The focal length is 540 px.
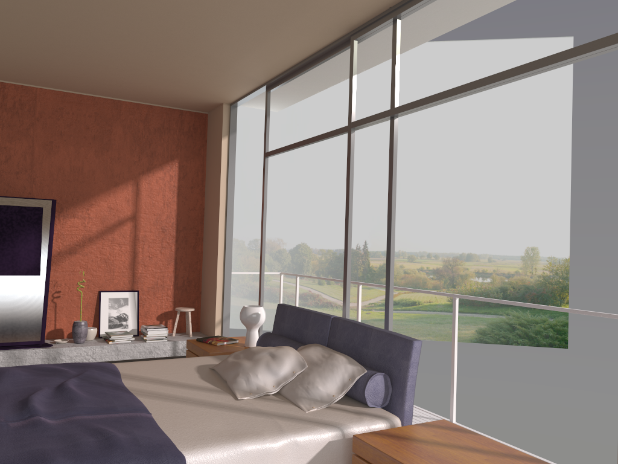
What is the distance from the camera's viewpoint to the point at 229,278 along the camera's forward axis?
259 inches

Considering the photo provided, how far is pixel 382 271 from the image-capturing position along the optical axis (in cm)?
2294

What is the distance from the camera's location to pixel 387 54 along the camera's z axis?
4.77 m

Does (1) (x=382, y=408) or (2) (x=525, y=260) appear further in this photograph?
(2) (x=525, y=260)

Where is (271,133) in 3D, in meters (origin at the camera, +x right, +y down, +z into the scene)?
(-1.69, -4.40, 24.03)

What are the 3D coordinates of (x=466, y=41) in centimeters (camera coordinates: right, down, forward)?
(667, -803, 2263)

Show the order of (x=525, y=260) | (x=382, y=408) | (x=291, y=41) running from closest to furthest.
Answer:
(x=382, y=408), (x=291, y=41), (x=525, y=260)

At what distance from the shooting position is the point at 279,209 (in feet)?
78.2

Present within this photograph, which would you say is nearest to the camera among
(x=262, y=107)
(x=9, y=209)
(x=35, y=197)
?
(x=9, y=209)

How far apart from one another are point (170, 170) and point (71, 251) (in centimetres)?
155

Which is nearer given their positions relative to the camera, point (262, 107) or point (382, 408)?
point (382, 408)

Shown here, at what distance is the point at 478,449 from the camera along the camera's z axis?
2.33m

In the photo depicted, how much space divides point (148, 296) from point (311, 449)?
4689 millimetres

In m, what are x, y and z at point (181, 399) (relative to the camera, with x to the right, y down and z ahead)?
(-0.70, 0.91, 2.93)

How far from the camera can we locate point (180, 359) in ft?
12.9

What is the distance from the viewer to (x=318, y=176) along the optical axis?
23.6 m

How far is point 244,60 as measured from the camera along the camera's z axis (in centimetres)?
505

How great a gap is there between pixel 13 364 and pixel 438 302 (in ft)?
62.6

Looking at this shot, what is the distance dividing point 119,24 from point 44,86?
2.33m

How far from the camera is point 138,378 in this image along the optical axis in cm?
334

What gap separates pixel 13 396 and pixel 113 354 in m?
3.24

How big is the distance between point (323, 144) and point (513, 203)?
331 inches

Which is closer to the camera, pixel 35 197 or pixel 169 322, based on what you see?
pixel 35 197
